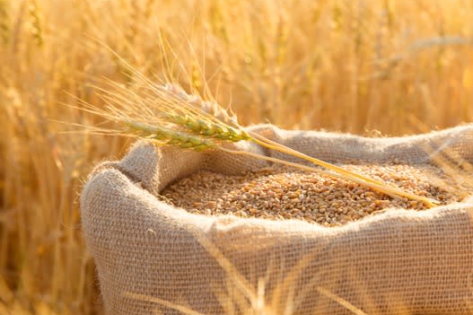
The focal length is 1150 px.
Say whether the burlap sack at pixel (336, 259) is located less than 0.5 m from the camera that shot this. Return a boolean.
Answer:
False
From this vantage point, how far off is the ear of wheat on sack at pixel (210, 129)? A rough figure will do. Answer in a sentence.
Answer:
The depth of the ear of wheat on sack at pixel (210, 129) is 0.83 m.
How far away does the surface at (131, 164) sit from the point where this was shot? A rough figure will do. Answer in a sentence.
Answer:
The photo places the surface at (131, 164) at a depth of 0.87 m.
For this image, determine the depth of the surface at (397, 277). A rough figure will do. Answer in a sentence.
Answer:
The surface at (397, 277) has a depth from the camera of 0.77 m.
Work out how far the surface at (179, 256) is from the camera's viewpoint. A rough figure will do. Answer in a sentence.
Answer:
As far as I can tell, the surface at (179, 256) is 0.78 m from the camera.
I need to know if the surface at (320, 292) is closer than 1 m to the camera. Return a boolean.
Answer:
True
